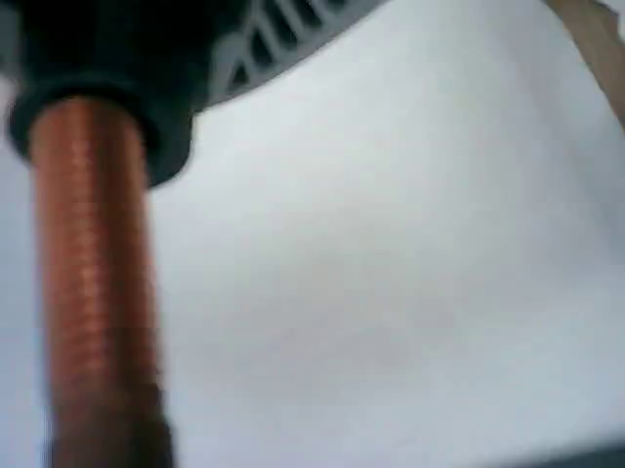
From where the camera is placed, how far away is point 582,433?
7.92 inches

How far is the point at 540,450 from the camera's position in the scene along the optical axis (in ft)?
0.657

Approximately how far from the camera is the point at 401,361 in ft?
0.756

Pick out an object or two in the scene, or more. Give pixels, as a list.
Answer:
- black sleeve (172, 148)
- copper threaded shank (93, 274)

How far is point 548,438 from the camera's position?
202 mm

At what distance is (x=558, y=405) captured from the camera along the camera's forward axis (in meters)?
0.209

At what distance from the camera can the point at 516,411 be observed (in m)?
0.210

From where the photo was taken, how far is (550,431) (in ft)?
0.668

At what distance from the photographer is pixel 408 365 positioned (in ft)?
0.751
